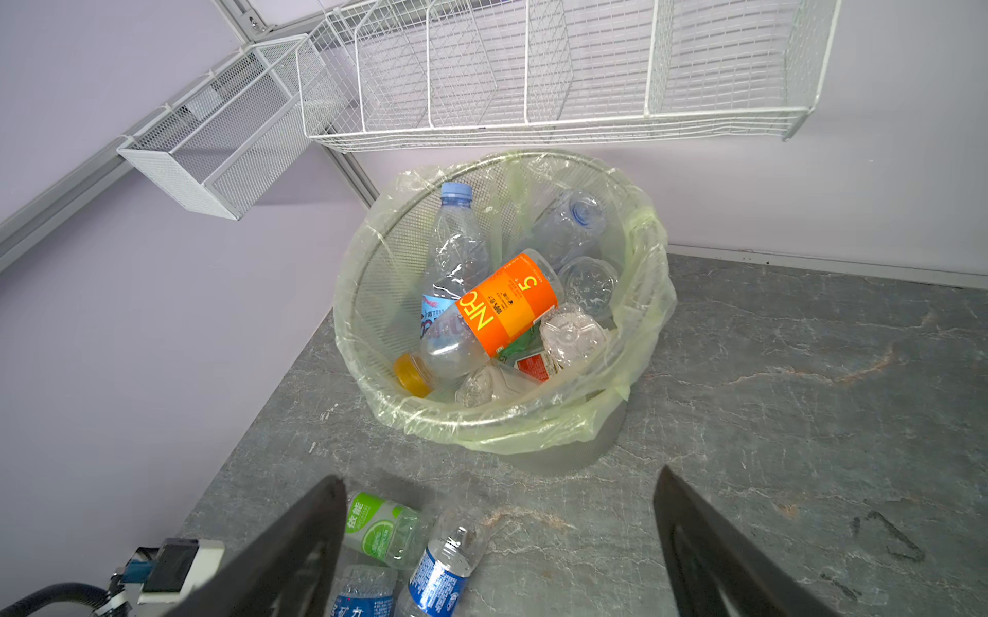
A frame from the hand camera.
the blue label located at (434,305) L-R distance from jaws: 6.2 centimetres to the left
the blue label located at (434,305) axial distance ahead of gripper: 24.9 centimetres
